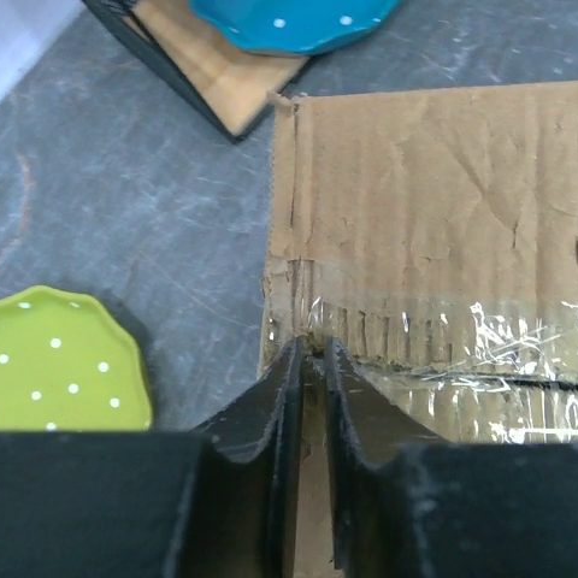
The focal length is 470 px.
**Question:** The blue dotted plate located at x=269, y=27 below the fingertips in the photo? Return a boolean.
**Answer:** false

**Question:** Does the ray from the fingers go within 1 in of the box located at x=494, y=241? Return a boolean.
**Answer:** false

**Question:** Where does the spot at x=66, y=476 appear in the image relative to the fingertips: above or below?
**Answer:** below

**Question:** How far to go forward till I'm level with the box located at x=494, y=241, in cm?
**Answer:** 2.9 cm

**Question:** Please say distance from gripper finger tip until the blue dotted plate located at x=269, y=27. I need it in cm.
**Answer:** 30.2 cm

